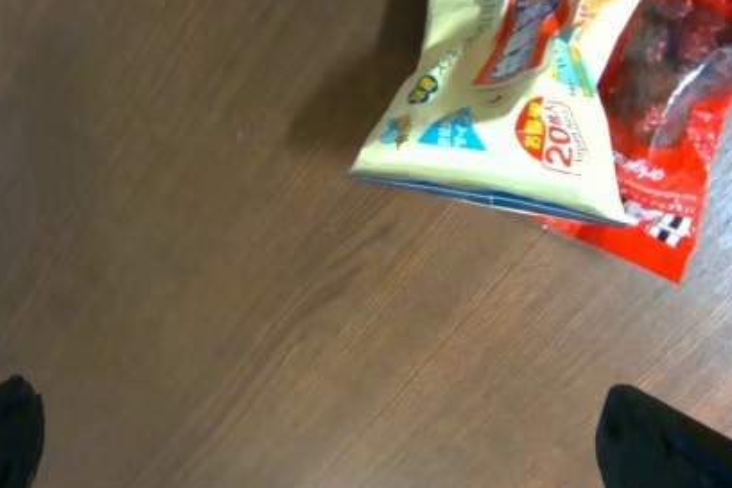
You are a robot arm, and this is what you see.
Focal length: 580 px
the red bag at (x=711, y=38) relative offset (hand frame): Right: 20 cm, up: 2 cm and forward: 23 cm.
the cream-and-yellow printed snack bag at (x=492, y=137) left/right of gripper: Right.
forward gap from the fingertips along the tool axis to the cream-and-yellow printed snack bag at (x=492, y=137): 19 cm.
